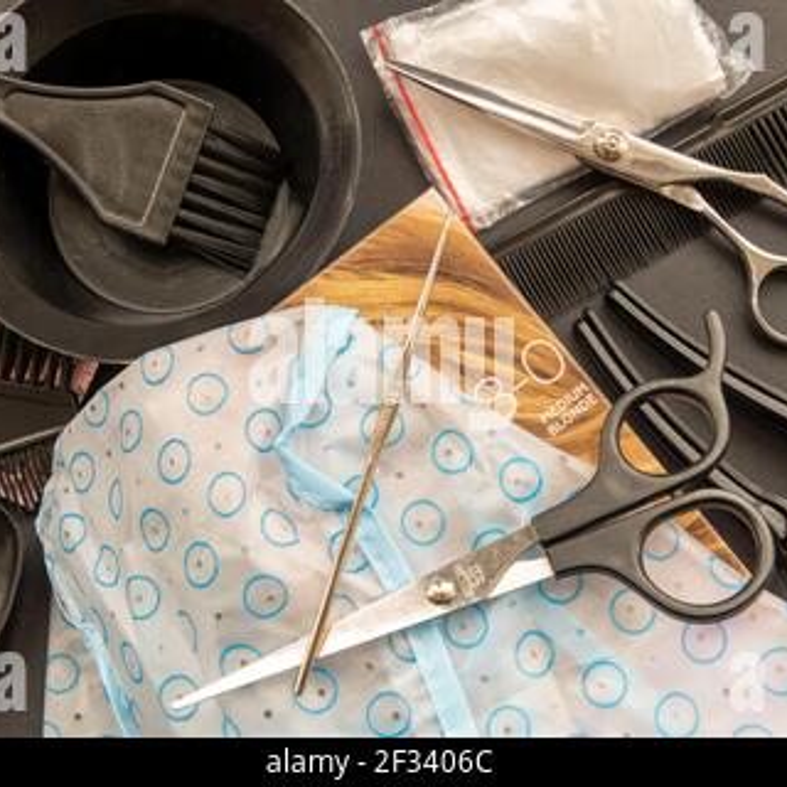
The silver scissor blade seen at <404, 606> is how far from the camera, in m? 0.428 m
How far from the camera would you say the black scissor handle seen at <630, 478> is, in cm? 42.7 cm
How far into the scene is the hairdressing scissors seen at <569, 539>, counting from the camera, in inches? 16.8 in
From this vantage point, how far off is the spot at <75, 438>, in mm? 467 mm
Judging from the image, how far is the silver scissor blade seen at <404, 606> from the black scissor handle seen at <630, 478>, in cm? 6.6 cm
